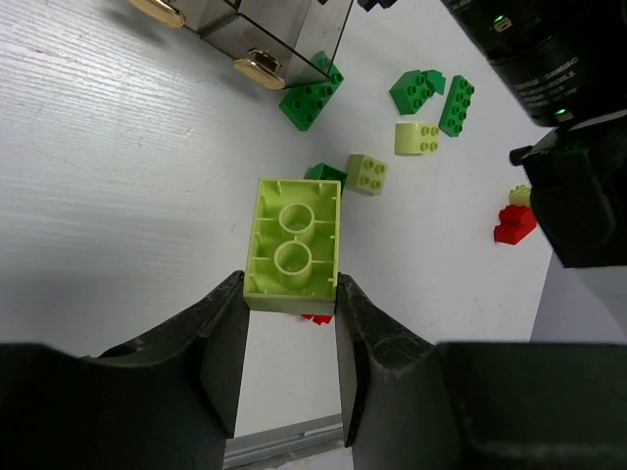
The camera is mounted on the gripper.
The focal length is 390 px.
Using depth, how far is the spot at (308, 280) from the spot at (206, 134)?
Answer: 20.1 cm
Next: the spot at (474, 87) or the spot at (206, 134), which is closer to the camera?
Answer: The closer one is the spot at (206, 134).
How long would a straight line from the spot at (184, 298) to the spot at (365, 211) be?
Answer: They're about 20.5 cm apart.
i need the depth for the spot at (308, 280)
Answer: 13.6 cm or so.
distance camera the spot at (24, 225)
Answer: Its depth is about 24.1 cm.
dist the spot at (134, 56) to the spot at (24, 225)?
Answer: Roughly 13.2 cm.
